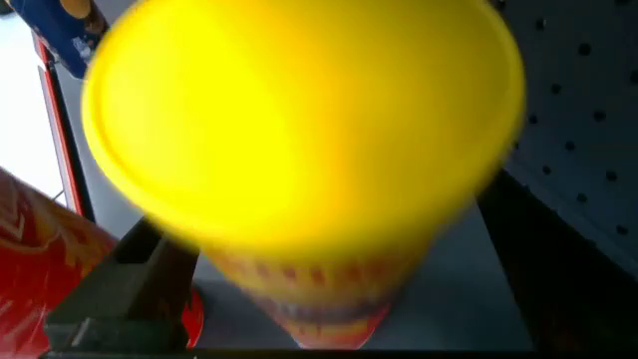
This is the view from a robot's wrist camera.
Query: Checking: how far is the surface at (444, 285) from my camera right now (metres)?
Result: Its depth is about 0.223 metres.
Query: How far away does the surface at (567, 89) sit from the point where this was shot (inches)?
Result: 6.7 inches.
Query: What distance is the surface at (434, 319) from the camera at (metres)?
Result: Close to 0.213 metres.
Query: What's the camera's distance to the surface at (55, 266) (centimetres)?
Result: Somewhere near 10.8 centimetres.
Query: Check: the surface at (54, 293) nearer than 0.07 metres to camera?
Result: No
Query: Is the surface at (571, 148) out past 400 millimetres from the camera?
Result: No
